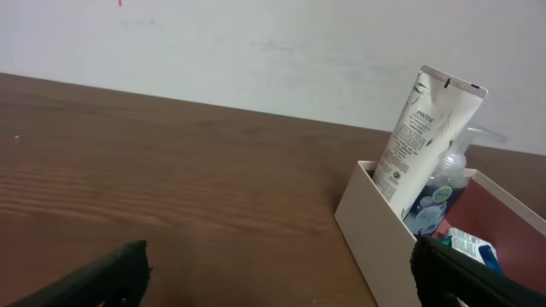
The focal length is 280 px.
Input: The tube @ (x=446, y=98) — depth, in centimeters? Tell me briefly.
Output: The estimated depth of the tube @ (x=446, y=98) from the camera is 24.4 centimeters.
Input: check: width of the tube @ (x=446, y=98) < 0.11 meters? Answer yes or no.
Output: Yes.
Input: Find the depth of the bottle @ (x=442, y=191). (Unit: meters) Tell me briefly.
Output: The bottle @ (x=442, y=191) lies at roughly 0.314 meters from the camera.
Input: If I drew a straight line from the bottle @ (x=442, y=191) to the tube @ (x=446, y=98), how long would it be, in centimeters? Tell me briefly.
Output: The bottle @ (x=442, y=191) and the tube @ (x=446, y=98) sit about 12.2 centimeters from each other.
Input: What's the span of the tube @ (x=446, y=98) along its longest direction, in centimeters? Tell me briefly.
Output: The real-world length of the tube @ (x=446, y=98) comes to approximately 12.7 centimeters.
